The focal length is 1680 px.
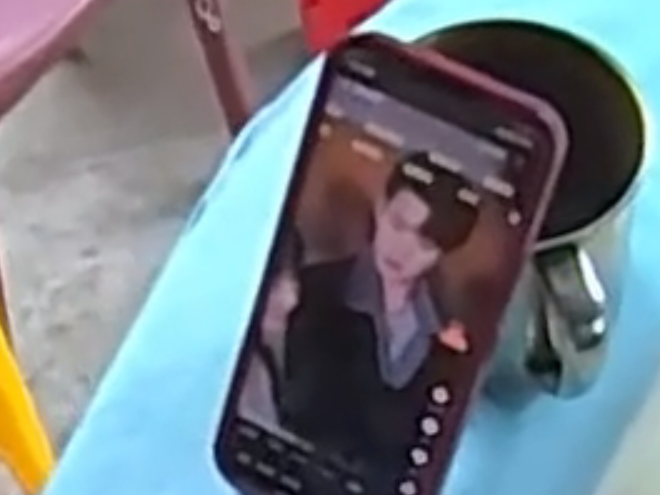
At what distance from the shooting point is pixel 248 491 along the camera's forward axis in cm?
56.1

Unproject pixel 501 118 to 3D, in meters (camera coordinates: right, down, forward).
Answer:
(0.050, -0.038, 0.489)

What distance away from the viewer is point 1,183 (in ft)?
5.863

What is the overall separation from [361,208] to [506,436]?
0.361 feet

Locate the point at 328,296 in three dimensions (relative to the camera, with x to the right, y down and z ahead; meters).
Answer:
(-0.001, 0.027, 0.943)

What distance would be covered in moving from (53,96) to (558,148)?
1.393 m

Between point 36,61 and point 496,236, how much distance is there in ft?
2.727

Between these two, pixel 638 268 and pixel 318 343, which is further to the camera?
pixel 318 343

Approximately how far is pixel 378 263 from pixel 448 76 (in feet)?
0.210

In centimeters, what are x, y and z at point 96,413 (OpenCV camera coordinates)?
(-8.1, 5.8, 59.1)

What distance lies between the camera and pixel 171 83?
6.094ft

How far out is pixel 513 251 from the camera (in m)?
0.498

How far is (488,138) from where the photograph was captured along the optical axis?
489 millimetres

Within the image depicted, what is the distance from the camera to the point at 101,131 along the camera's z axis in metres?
1.845

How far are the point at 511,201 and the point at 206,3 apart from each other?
1.072 m

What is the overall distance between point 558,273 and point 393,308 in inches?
2.09

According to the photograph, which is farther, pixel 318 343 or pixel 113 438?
pixel 318 343

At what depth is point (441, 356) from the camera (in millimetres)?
514

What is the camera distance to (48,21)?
1.278 meters

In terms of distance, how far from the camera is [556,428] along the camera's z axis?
57.5 cm
